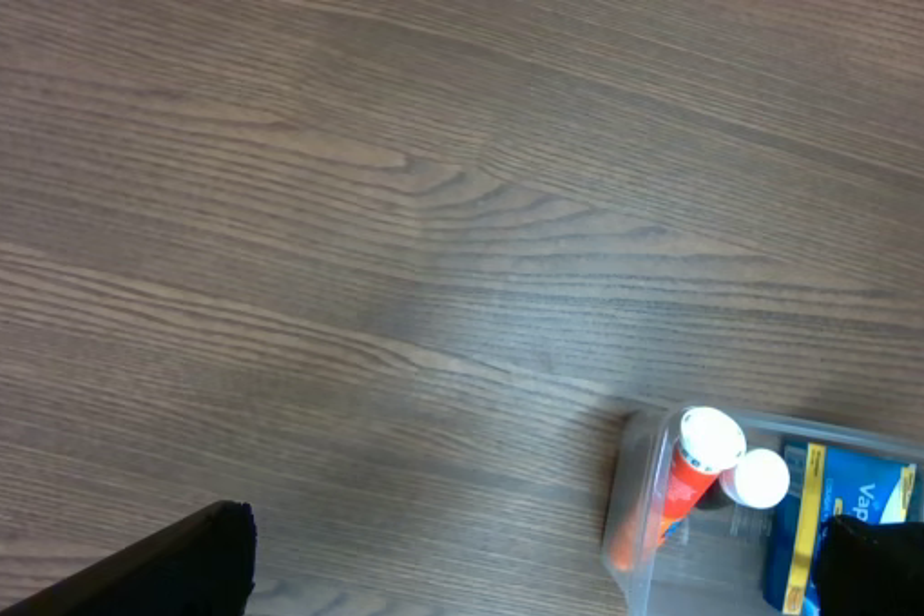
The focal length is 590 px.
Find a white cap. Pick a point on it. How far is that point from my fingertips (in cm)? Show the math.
Where the fingertips would meet: at (527, 535), depth ≈ 9.5 cm
White cap: at (754, 482), depth ≈ 29.4 cm
Forward = object depth - fingertip depth = 29.4 - 9.5 = 19.9 cm
Right of the fingertips ≈ 11.2 cm
Down from the fingertips ≈ 4.4 cm
Straight-line distance = sqrt(forward^2 + right^2 + down^2) = sqrt(19.9^2 + 11.2^2 + 4.4^2) = 23.3 cm
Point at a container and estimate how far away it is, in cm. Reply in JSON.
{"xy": [694, 582], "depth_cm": 40.4}
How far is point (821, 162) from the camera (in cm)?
44.4
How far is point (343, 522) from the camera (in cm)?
37.1
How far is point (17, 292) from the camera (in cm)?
35.0
